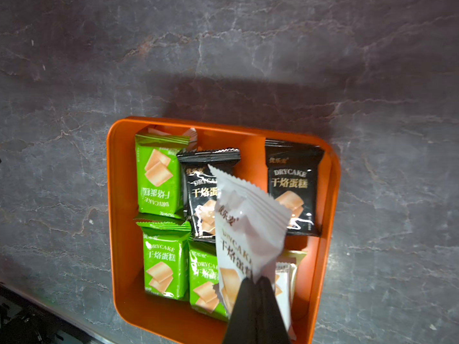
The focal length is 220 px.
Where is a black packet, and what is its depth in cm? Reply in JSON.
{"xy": [292, 159], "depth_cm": 18.9}
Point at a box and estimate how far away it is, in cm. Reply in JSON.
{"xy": [162, 315], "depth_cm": 21.8}
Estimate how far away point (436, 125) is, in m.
0.172
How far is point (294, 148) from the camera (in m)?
0.188
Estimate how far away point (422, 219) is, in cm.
18.5
